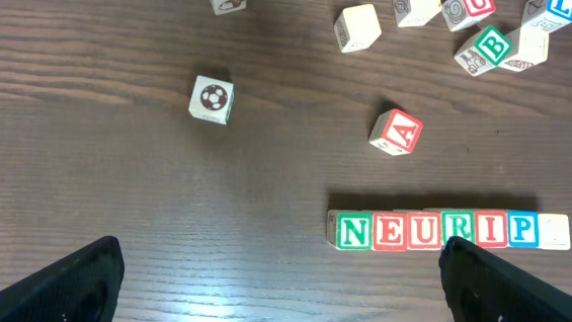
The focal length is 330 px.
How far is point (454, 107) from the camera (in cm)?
32.1
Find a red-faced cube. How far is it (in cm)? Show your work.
Pixel: (399, 128)
Edge pixels: (386, 152), (406, 113)
Apparent size = √((406 - 386)² + (152 - 113)²) = 44 px
Physical size ≈ 3.8 cm
Depth = focal length × physical size / apparent size = 330 × 3.8 / 44 = 28.5 cm
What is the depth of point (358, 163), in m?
0.302
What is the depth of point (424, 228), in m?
0.270
